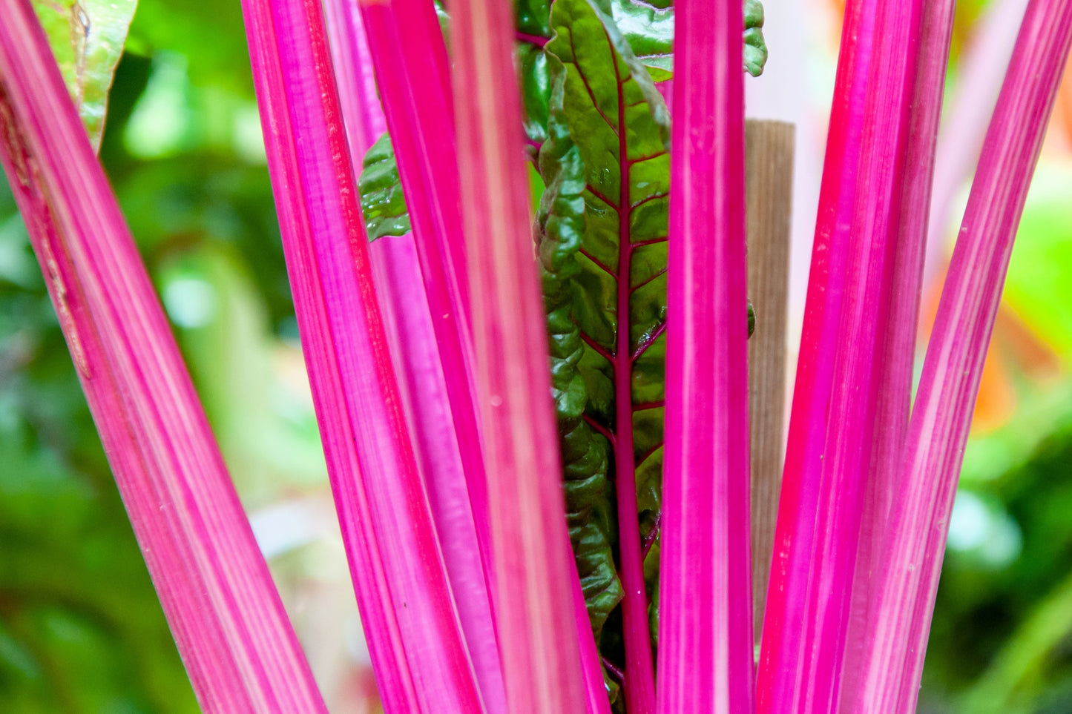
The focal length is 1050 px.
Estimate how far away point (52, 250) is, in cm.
25.0
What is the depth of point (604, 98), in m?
0.250
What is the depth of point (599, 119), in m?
0.252
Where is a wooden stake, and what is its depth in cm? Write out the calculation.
Position in the image: (766, 329)
Edges: (758, 642), (771, 124)
Size in pixels = √((771 − 758)² + (642 − 124)²) = 518 px
True size ≈ 16.9 cm
Depth = focal length × true size / size in pixels = 1050 × 16.9 / 518 = 34.3 cm
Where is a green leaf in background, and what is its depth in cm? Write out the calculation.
Position in the image: (570, 381)
Edges: (560, 0), (613, 697)
Size in pixels = √((613 − 560)² + (697 − 0)²) = 699 px
True size ≈ 16.9 cm
Depth = focal length × true size / size in pixels = 1050 × 16.9 / 699 = 25.4 cm
